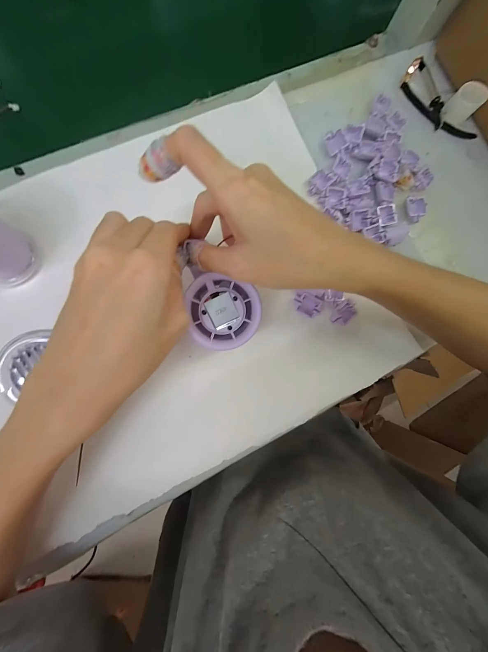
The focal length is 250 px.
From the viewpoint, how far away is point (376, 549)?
6.48 inches

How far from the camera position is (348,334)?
24.6 cm

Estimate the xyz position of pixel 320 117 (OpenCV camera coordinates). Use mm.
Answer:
(82, -225, 268)

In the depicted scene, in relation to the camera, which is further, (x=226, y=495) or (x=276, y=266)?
(x=226, y=495)

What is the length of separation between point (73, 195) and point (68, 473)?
24.5cm

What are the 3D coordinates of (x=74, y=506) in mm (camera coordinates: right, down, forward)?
(-145, 154, 212)

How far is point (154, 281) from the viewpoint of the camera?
4.85 inches

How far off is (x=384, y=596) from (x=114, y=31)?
806mm

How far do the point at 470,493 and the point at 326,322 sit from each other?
0.18 m

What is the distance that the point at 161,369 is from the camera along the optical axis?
0.23 meters

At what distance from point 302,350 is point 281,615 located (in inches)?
7.03

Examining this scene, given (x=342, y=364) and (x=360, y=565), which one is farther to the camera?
(x=342, y=364)

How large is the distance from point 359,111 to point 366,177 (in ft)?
0.26

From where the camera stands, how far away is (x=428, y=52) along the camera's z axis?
0.925ft

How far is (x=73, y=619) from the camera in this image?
0.587 ft

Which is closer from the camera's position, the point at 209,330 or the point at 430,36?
the point at 209,330

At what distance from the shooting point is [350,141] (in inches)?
10.26

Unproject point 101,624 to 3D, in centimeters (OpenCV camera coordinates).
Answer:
(-11.3, 23.5, 19.6)

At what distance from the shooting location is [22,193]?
0.700 feet

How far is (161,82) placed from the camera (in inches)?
21.12

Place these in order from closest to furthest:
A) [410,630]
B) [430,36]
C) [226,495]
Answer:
[410,630] → [226,495] → [430,36]

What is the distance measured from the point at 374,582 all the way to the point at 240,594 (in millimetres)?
84

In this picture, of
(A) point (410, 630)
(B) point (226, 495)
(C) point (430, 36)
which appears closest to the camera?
(A) point (410, 630)
